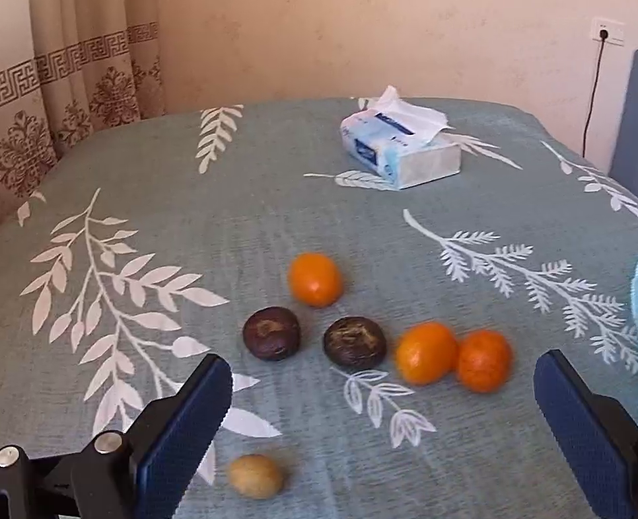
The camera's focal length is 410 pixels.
When the surface at [565, 19] and the surface at [512, 147] are compared by camera distance, the farther is the surface at [565, 19].
Measured from the camera, the farther of the surface at [161, 247] and the surface at [250, 34] is the surface at [250, 34].
Measured from the camera, the surface at [522, 137] is 54 cm away.
Comparing the surface at [403, 238] and the surface at [273, 14], the smaller distance from the camera belongs to the surface at [403, 238].
distance from the surface at [512, 147] to the surface at [250, 34] is roughly 87 cm
Measured in 3D, the distance from the surface at [565, 19] to the surface at [161, 247] is 144 cm.
